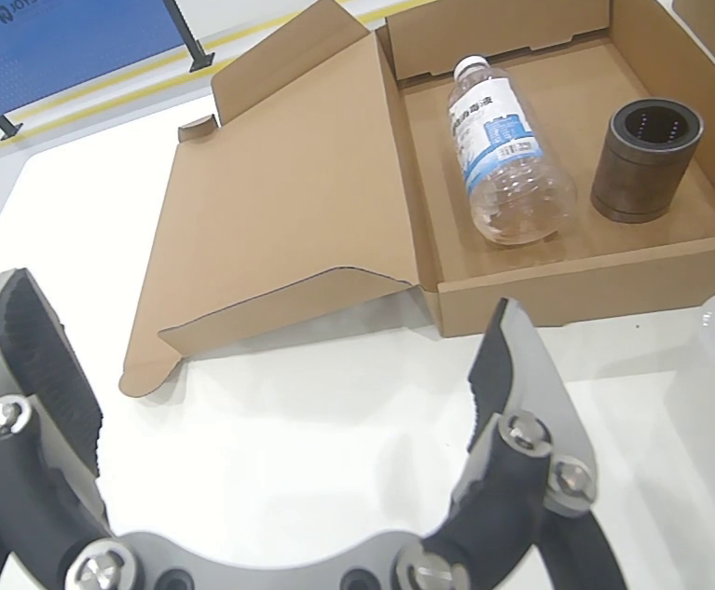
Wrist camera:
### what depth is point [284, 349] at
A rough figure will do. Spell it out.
thirty-five centimetres

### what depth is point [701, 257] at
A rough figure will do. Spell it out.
twenty-seven centimetres

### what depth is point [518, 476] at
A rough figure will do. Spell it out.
eight centimetres

